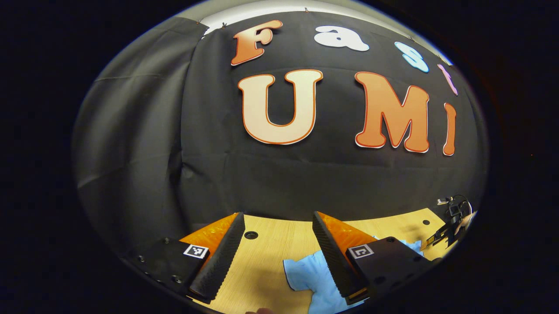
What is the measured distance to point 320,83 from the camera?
414 mm

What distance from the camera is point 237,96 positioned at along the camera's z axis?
0.543m

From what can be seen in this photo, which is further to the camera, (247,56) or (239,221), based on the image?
(247,56)

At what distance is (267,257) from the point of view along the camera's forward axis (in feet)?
1.231

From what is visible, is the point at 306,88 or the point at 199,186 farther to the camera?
the point at 199,186

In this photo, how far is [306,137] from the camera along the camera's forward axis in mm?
487

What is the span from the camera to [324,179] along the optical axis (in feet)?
1.680

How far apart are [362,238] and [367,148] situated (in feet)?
1.449

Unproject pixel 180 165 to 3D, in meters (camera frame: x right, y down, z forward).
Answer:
(-0.448, 0.030, 0.521)

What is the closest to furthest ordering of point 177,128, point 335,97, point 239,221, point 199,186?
point 239,221
point 335,97
point 177,128
point 199,186

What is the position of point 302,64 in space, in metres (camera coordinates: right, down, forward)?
(0.091, -0.417, 0.413)

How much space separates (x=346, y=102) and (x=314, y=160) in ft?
0.886

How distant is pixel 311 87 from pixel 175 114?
1.880 ft

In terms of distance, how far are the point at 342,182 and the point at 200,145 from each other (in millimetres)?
622

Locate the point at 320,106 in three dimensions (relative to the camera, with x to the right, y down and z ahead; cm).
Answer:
(14.5, -21.3, 44.0)

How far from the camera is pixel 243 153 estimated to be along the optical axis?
0.588 m

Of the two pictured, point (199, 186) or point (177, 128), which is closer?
point (177, 128)

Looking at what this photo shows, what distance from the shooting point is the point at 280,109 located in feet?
1.623

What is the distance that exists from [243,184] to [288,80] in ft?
1.766

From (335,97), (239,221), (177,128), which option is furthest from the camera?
(177,128)

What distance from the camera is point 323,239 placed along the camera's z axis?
10.3cm

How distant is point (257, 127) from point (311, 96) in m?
0.253

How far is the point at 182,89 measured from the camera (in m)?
0.455
